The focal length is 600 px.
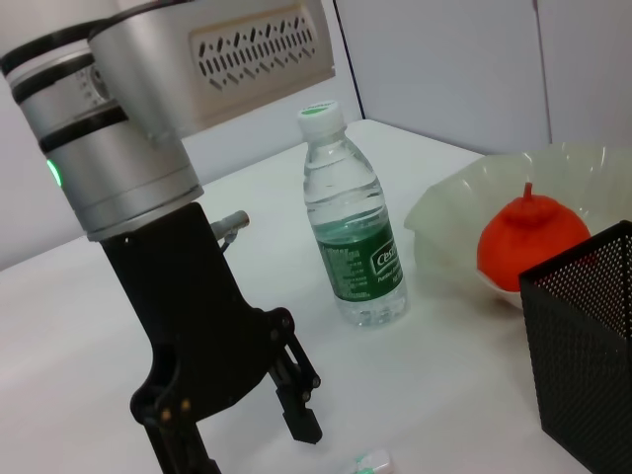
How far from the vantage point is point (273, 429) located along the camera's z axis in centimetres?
41.4

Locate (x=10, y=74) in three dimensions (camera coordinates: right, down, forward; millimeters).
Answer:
(-126, -66, 243)

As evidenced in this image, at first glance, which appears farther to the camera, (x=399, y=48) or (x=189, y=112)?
(x=399, y=48)

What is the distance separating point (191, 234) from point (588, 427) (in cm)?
21.7

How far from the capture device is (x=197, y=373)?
10.80 inches

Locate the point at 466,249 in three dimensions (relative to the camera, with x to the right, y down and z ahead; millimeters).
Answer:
(124, 10, 516)

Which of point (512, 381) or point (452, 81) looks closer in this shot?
point (512, 381)

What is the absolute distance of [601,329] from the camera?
0.256 metres

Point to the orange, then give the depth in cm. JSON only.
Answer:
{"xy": [531, 239], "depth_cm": 43.2}

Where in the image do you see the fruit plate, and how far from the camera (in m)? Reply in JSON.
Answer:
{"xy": [444, 212], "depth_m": 0.524}

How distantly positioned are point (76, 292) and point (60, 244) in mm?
191

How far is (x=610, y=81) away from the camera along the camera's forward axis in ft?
1.668

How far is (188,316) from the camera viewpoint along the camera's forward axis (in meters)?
0.270

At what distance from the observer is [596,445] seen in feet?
0.987

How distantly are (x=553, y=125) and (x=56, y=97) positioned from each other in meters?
0.487

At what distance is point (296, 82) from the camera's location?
0.252 metres

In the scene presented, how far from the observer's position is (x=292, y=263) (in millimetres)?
612

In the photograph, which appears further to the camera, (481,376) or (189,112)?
(481,376)

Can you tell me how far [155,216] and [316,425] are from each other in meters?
0.176
